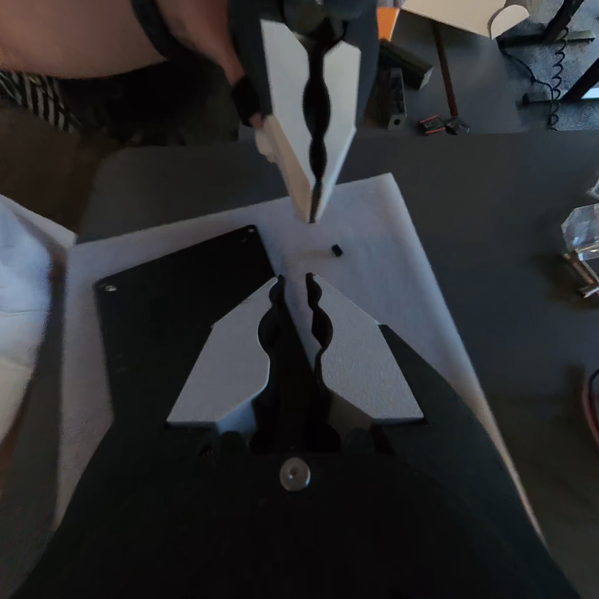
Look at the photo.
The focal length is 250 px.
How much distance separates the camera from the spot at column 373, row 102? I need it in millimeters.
707 millimeters.
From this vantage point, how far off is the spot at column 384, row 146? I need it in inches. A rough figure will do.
9 inches.
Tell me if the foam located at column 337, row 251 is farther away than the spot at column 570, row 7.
No.
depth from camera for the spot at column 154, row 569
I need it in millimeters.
39 millimeters.
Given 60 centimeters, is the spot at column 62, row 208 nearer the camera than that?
No.
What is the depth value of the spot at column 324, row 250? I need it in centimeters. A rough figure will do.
20 centimeters.
